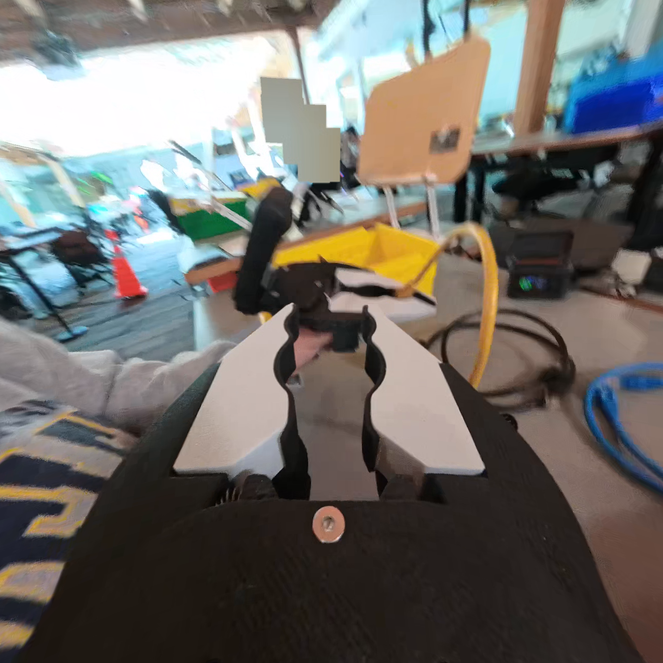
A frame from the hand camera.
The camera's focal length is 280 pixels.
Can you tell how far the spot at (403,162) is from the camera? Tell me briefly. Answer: About 0.65 m from the camera.
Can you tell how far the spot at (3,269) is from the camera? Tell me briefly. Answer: About 2.79 m from the camera.
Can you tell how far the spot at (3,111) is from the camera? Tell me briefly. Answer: About 3.80 m from the camera.
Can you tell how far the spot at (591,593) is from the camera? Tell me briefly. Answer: About 0.05 m from the camera.
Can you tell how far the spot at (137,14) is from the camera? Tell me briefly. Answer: About 3.98 m from the camera.
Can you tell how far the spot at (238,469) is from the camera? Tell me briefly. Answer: About 0.06 m from the camera.
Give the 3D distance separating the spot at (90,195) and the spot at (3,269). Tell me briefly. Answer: Just about 2.27 m.
